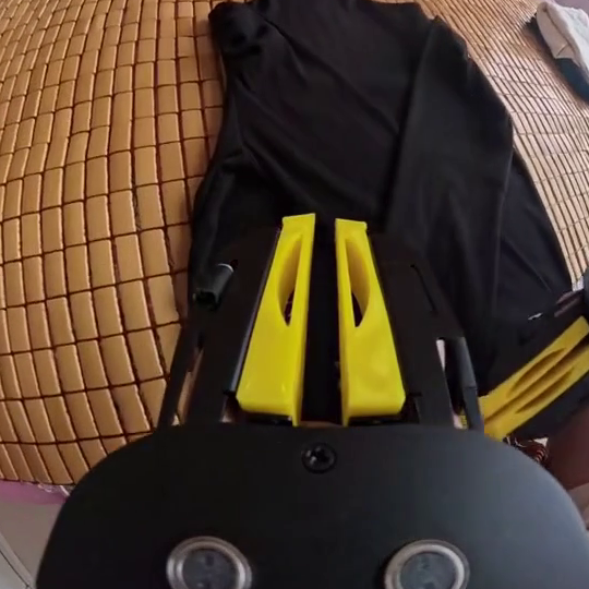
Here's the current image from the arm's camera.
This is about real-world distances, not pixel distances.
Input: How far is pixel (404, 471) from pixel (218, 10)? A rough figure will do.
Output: 46 centimeters
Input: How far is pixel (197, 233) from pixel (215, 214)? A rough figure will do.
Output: 2 centimeters
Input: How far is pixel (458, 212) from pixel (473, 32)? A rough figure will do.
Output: 46 centimeters
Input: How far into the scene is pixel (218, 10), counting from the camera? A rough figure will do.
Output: 27 centimeters
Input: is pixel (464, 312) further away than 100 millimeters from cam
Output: yes
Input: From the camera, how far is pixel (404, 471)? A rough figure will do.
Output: 5 centimeters
